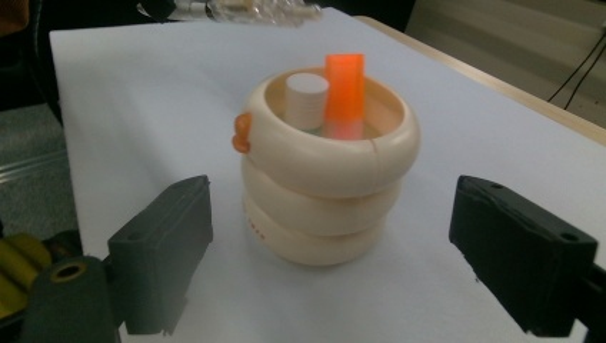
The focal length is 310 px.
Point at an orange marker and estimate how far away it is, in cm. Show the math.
Pixel: (343, 93)
Edge pixels: (328, 96), (363, 96)
Size in pixels = 363 - 328 = 35 px
Physical size ≈ 2.2 cm
Distance = focal length * physical size / size in pixels = 310 * 2.2 / 35 = 19.5 cm
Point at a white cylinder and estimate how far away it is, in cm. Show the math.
Pixel: (308, 96)
Edge pixels: (286, 101), (324, 103)
Size in pixels = sqrt((324 - 286)^2 + (103 - 101)^2) = 38 px
Physical size ≈ 2.3 cm
Distance = focal length * physical size / size in pixels = 310 * 2.3 / 38 = 18.8 cm
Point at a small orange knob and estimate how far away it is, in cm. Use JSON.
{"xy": [242, 133], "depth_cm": 16.0}
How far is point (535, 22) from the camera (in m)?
1.24
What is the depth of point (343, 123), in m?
0.19
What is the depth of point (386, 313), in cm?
18.8
